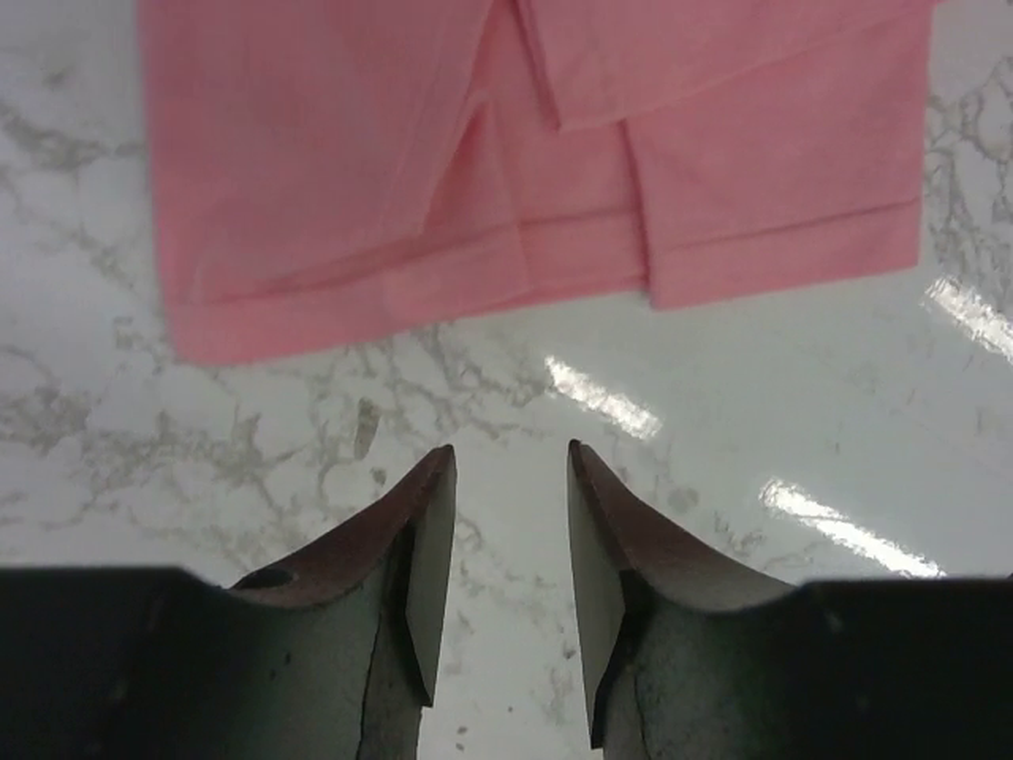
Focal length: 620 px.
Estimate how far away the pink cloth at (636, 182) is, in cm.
21.2
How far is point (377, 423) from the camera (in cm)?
23.9
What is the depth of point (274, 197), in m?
0.20
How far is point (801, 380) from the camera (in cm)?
24.5
